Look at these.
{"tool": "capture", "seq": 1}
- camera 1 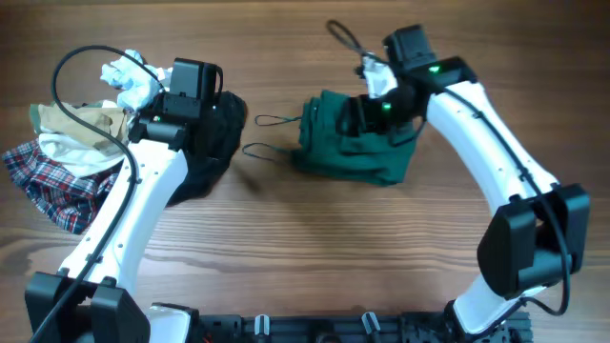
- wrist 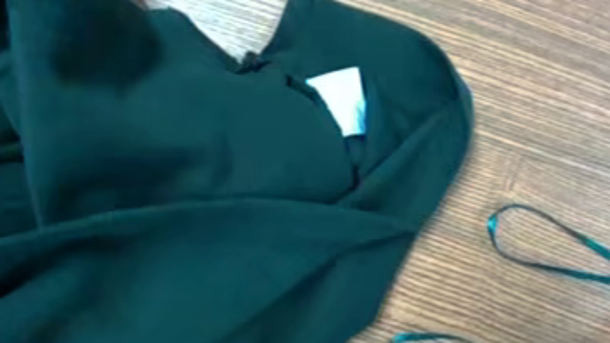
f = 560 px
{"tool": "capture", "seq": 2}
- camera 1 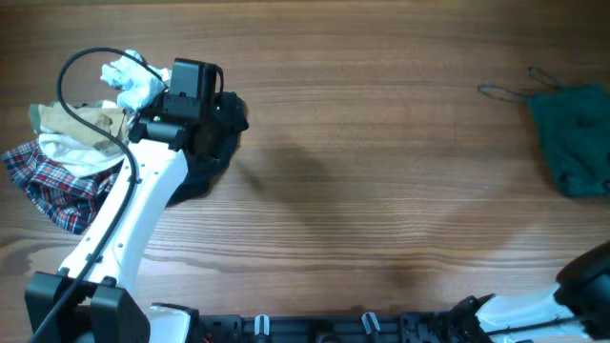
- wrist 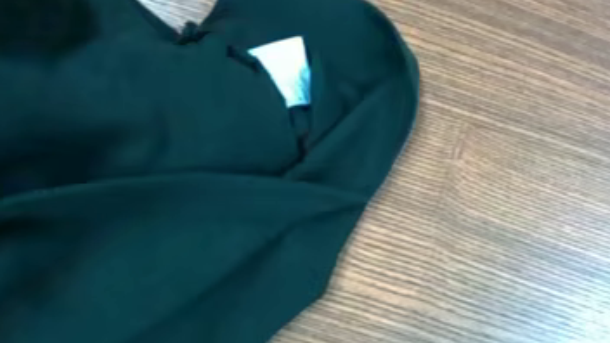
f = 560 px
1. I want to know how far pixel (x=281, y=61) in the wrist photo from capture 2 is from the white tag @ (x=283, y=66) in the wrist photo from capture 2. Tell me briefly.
About 0.2cm.
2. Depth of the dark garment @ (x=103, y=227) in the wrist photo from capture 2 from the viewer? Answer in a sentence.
It's 18.4cm away.
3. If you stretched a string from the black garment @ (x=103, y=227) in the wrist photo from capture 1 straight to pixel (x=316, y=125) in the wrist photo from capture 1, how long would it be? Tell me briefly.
~8.9cm
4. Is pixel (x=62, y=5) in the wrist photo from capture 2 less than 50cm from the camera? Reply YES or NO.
YES
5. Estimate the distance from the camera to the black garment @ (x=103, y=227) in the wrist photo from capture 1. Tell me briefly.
17.0cm or so.
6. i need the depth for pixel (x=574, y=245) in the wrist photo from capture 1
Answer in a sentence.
The depth is 26.2cm.
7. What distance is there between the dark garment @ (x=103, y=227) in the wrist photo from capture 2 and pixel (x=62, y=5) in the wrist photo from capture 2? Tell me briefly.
roughly 8.3cm
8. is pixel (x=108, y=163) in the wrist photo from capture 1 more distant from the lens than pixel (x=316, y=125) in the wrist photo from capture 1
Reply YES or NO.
NO
